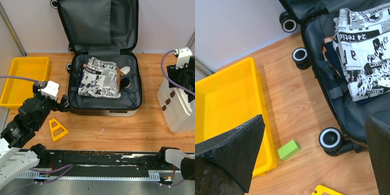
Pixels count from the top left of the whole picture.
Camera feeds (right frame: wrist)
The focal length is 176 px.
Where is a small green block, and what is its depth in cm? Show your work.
Pixel: (288, 149)
Edge pixels: (279, 156), (297, 143)
Size in pixels = √((297 − 279)² + (156 − 143)²) = 22 px
Real size ≈ 5.3 cm
Depth = focal length × real size / size in pixels = 176 × 5.3 / 22 = 42.4 cm
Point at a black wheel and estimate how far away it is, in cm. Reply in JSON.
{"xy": [330, 139], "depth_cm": 38.1}
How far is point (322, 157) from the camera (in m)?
0.418
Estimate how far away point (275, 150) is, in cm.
45.7
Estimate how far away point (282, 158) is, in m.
0.419
